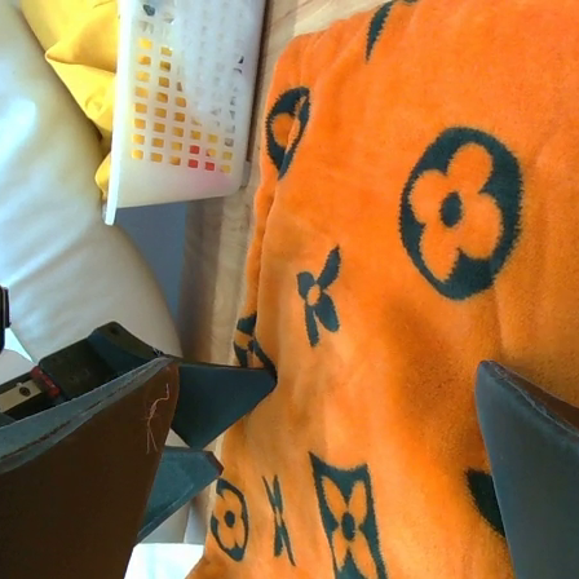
Which direction, right or left, gets the white basket at (188,52) over to the plain yellow cloth at (75,31)?
Answer: left
Based on this photo, does the pillow at (18,151) appear right of the end effector? (yes/no)
Answer: No
In image coordinates, must the plain yellow cloth at (75,31) move up or down to reach the pillow at (18,151)?
Answer: down
